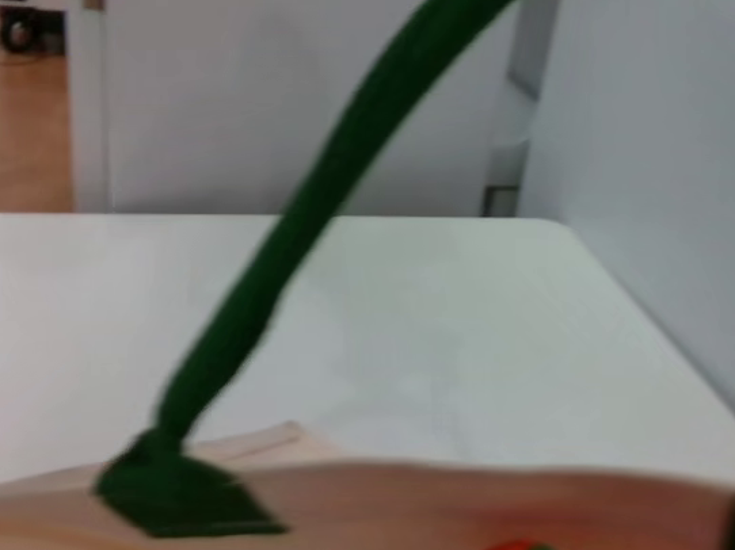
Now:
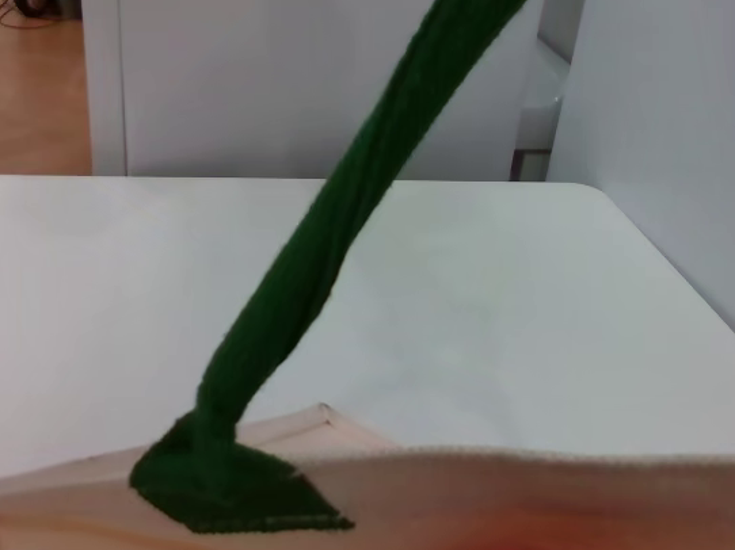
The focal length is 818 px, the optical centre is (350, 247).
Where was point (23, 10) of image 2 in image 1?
[7, 46]
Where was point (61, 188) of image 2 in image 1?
[44, 225]
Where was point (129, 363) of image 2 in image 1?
[107, 394]
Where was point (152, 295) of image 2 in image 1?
[131, 328]
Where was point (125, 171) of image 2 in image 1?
[106, 207]
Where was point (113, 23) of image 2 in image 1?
[96, 66]
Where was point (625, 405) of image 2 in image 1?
[584, 432]
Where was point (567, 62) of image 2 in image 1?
[535, 103]
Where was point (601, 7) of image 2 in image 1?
[564, 51]
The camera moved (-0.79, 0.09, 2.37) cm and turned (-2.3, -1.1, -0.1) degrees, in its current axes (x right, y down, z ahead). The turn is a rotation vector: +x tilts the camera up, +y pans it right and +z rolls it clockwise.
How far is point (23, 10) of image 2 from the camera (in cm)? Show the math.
In image 1: (7, 46)
Lens distortion: small
With the camera's turn undone = (7, 46) rotated by (2.3, 1.1, 0.1) degrees = (22, 12)
Shift in y = 12 - 10 = 2 px, too small to triangulate
Estimated depth ≈ 325.5 cm
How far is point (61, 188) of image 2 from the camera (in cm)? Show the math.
In image 1: (44, 225)
Lens distortion: small
With the camera's turn undone = (44, 225) rotated by (2.3, 1.1, 0.1) degrees = (61, 192)
Shift in y = 192 - 188 = 4 px, too small to triangulate
Estimated depth ≈ 68.4 cm
